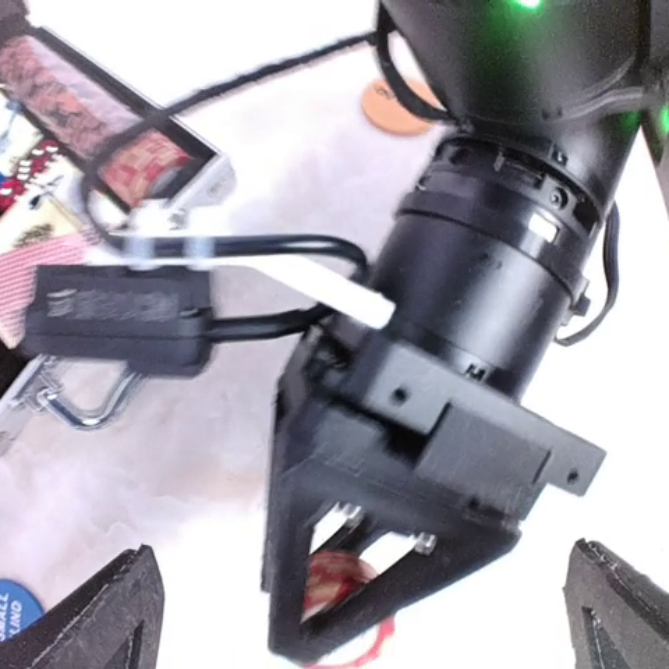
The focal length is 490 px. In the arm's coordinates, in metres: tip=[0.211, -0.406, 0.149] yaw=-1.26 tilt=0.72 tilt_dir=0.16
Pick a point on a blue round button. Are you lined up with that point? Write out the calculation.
Blue round button: at (9, 606)
Spot straight below the gripper: (336, 535)
Error right in the picture: about -0.175 m
Error up in the picture: about -0.065 m
Picture right, in the arm's axes = (cos(yaw), sin(yaw)) = (cos(-1.26), sin(-1.26)) = (0.306, -0.952)
Picture up, in the arm's axes = (-sin(yaw), cos(yaw)) = (0.952, 0.306)
Move = error right * picture right + error up * picture up = -0.175 * (0.306, -0.952) + (-0.065) * (0.952, 0.306) = (-0.115, 0.147) m
New position = tip + move = (0.211, -0.406) + (-0.115, 0.147) = (0.096, -0.259) m
Length of the move = sqrt((-0.115)^2 + 0.147^2) = 0.187 m
Lined up (within 0.02 m)? 0.187 >= 0.02, so no
